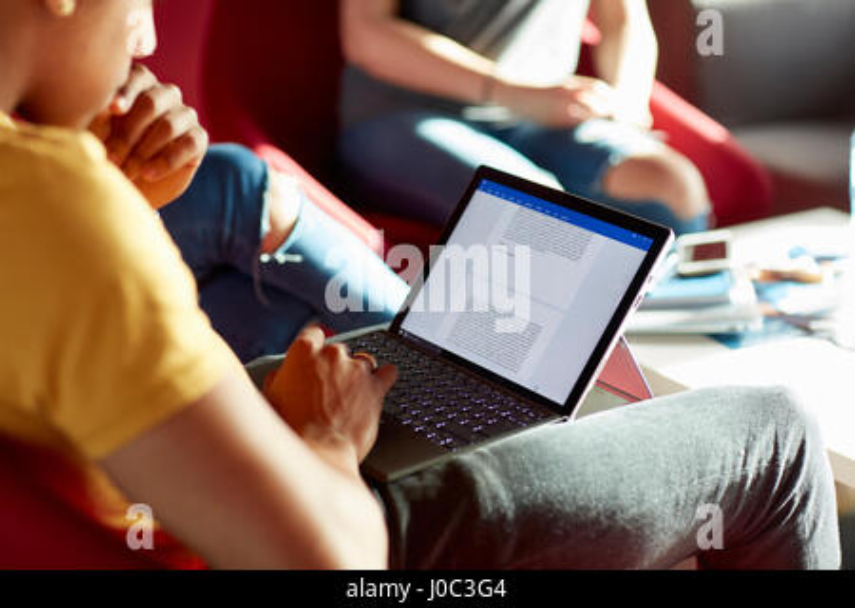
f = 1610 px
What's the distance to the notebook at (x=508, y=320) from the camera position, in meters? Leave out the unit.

1.666

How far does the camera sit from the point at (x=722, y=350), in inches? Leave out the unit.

72.5

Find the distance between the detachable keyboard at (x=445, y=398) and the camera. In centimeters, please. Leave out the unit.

162.1

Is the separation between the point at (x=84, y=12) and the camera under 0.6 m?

no

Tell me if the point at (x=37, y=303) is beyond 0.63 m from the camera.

yes

